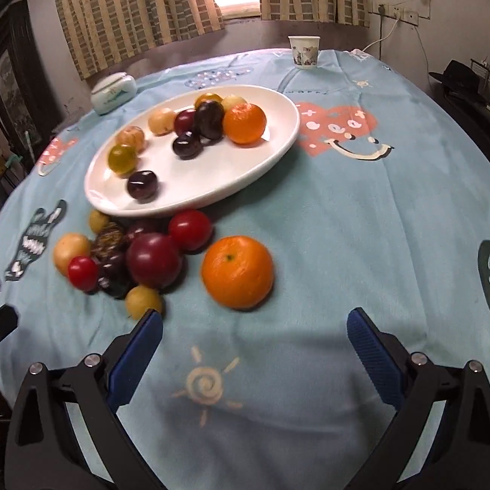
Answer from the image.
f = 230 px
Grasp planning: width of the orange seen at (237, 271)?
0.044 meters
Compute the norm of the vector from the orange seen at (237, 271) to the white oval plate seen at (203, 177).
0.126 meters
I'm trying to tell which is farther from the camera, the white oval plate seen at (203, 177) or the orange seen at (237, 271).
The white oval plate
